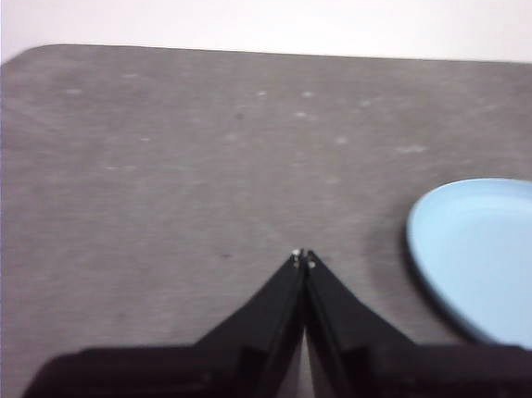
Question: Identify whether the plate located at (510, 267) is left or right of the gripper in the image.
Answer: right

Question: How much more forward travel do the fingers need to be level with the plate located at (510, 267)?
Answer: approx. 154 mm

